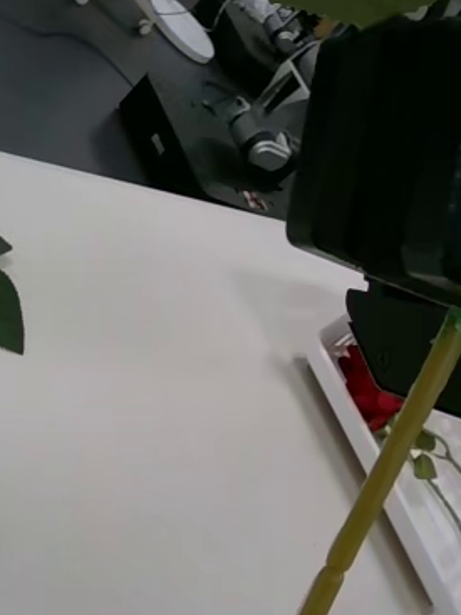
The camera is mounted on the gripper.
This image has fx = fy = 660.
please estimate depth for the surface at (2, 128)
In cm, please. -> approx. 199.4 centimeters
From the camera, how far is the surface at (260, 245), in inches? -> approx. 34.1 inches
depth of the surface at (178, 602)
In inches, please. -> approx. 16.9 inches
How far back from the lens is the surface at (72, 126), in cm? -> approx. 229.9 centimeters
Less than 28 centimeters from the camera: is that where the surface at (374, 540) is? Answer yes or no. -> no
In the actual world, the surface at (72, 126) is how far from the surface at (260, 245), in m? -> approx. 1.641 meters
